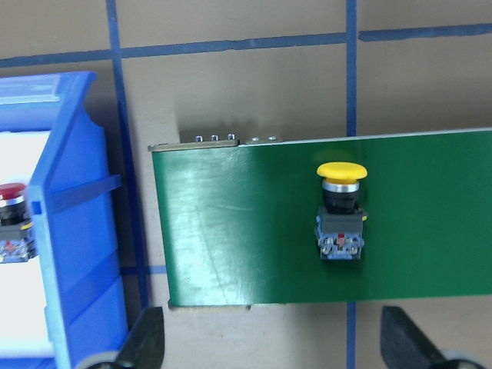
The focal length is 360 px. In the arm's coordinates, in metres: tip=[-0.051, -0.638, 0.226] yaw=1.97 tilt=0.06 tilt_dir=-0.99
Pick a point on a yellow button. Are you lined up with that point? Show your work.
Yellow button: pixel (337, 172)
Spot straight below the gripper: (274, 226)
Offset right in the picture ≈ 0.054 m
Offset up in the picture ≈ 0.050 m
Picture right, in the arm's axes = (cos(yaw), sin(yaw)) = (cos(1.97), sin(1.97)) = (-0.389, 0.921)
Picture up, in the arm's axes = (-sin(yaw), cos(yaw)) = (-0.921, -0.389)
Move = offset right × picture right + offset up × picture up = 0.054 × (-0.389, 0.921) + 0.050 × (-0.921, -0.389) = (-0.067, 0.030) m
Goal = tip + move = (-0.051, -0.638) + (-0.067, 0.030) = (-0.118, -0.608) m
Length of the move = √((-0.067)² + 0.030²) = 0.073 m
Lined up (within 0.02 m)? 0.073 ≥ 0.02, so no
